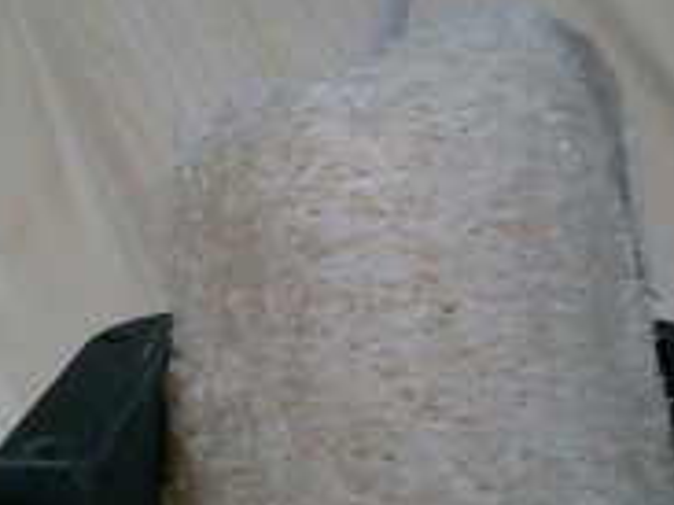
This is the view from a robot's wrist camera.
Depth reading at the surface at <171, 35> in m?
approximately 0.238 m
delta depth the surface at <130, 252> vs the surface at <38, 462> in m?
approximately 0.142 m
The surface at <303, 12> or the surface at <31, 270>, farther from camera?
the surface at <303, 12>
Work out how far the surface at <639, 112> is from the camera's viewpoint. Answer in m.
approximately 0.240 m
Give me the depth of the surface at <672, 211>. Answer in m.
approximately 0.225 m
